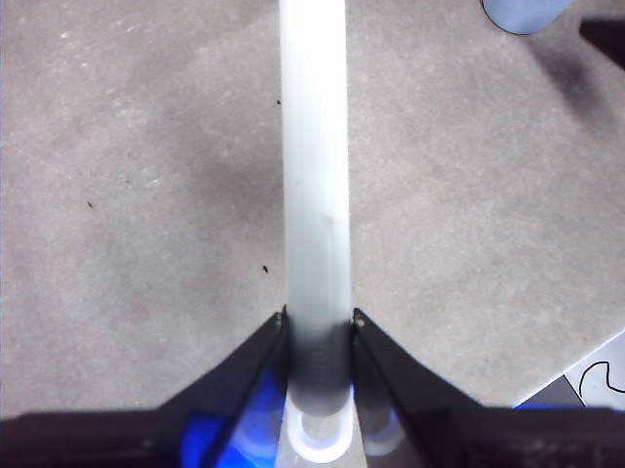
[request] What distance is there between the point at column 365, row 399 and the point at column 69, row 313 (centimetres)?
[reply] 24
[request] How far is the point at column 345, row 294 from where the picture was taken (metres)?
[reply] 0.12
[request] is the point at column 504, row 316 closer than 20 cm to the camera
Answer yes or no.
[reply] no
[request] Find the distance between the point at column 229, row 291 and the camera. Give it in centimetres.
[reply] 29
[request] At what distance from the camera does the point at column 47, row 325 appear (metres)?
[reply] 0.28
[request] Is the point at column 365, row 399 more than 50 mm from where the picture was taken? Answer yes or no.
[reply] yes
